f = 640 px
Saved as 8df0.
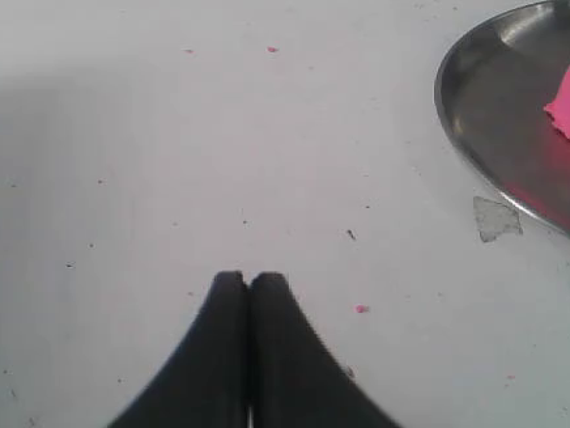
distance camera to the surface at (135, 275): 32.0 centimeters
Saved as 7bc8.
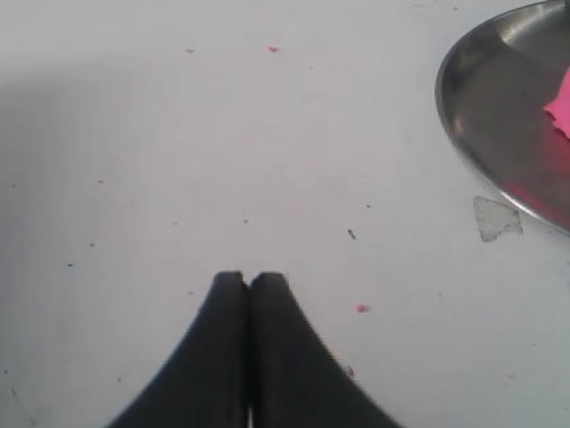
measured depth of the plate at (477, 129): 38.3 centimeters
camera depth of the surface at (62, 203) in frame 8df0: 36.0 centimeters
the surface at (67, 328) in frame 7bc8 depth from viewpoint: 30.0 centimeters
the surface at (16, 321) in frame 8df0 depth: 30.4 centimeters
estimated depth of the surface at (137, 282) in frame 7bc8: 31.7 centimeters
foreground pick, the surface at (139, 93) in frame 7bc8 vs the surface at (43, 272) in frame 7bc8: The surface at (43, 272) in frame 7bc8
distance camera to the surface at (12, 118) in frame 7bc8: 42.2 centimeters
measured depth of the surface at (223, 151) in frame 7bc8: 38.4 centimeters
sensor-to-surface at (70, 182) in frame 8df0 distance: 37.2 centimeters
